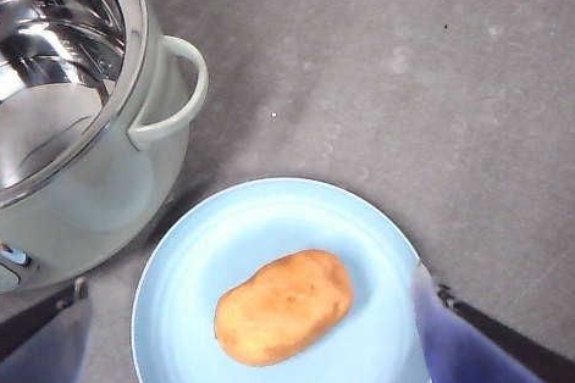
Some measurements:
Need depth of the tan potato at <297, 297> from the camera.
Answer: 33.2 cm.
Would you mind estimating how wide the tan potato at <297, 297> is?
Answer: 5.3 cm.
